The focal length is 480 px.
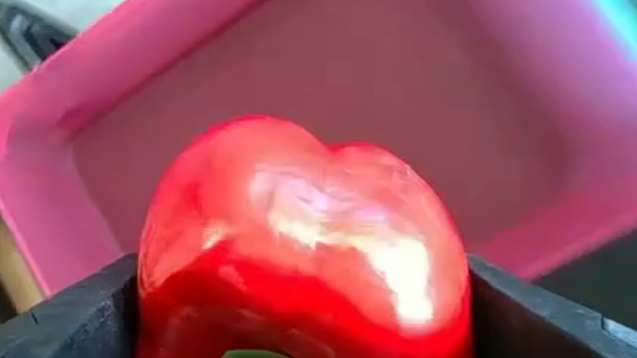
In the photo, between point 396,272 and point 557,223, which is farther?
point 557,223

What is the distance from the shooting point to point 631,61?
7.71 inches

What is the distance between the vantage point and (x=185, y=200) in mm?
81

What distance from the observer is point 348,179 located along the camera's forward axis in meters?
0.087

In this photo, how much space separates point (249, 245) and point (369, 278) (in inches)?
0.77

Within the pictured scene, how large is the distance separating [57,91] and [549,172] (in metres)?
0.243

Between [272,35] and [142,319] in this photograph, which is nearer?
[142,319]

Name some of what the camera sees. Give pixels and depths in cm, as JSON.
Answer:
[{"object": "red bell pepper", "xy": [300, 276], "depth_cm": 7.4}]

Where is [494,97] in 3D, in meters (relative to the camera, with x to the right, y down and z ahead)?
(0.083, -0.038, 0.242)

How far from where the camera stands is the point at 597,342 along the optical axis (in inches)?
2.72

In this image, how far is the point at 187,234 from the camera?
7.6cm

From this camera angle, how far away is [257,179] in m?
0.080

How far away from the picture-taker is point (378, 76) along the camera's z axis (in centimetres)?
24.9

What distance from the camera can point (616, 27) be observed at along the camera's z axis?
0.197m

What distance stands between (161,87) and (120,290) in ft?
0.669

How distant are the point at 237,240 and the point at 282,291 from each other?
0.034 feet

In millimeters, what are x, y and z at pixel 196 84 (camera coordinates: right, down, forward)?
(-67, -52, 260)
